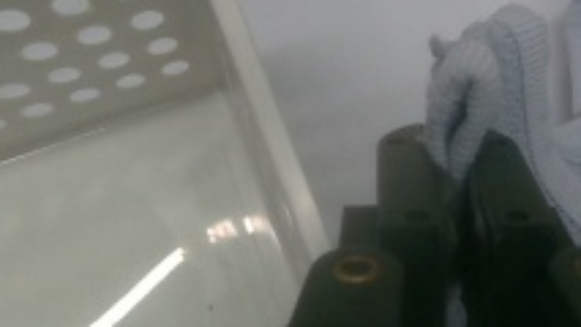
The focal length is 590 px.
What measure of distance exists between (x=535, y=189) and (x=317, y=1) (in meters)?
0.167

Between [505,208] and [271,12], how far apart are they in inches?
6.73

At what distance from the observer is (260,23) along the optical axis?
232mm

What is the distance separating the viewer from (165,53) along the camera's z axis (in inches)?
7.53

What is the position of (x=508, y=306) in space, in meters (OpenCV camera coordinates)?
(0.029, 0.019, 0.076)

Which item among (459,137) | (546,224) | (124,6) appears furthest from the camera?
(124,6)

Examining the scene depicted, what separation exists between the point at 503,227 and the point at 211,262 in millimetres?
146

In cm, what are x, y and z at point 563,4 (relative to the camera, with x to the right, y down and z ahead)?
(11.3, -6.7, 23.0)

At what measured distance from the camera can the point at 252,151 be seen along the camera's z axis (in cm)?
21.3

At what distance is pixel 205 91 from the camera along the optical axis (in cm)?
22.0

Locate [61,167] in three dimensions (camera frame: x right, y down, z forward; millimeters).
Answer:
(-77, 1, 218)

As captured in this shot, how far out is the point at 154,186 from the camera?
0.706 ft

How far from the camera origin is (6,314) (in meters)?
0.208

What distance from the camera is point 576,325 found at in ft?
0.197

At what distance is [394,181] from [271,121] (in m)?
0.049

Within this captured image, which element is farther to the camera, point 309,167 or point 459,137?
point 309,167

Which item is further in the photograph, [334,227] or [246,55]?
[334,227]

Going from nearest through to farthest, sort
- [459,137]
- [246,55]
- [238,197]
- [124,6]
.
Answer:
[459,137]
[246,55]
[124,6]
[238,197]

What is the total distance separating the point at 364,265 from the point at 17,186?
0.571ft

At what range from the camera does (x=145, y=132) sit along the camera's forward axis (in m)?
0.219

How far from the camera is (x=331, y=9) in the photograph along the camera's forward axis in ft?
0.762

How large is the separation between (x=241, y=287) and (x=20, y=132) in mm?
88

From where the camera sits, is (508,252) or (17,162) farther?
(17,162)
